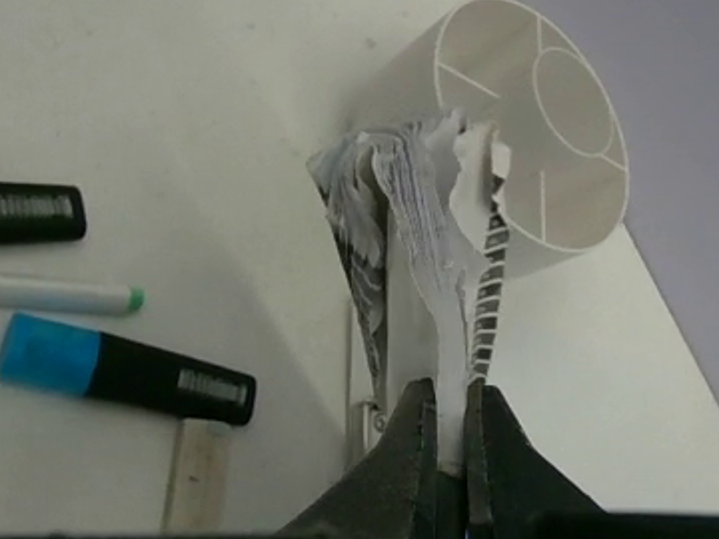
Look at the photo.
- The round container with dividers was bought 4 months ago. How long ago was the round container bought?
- It was bought 4 months ago.
- How far away from the viewer does the round organizer near (540, 134) sit?
- The depth is 383 millimeters.
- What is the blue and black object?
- It looks like a highlighter or marker pen.
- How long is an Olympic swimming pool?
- 50 metres
- farther from camera: the point at (526, 394) than the point at (438, 278)? (yes/no)
- yes
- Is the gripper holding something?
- Yes, it is holding a bundle of crumpled paper.
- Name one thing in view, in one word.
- Paper
- What's the distance to the point at (272, 74) from the camera position?
- I'd say 439 millimeters.
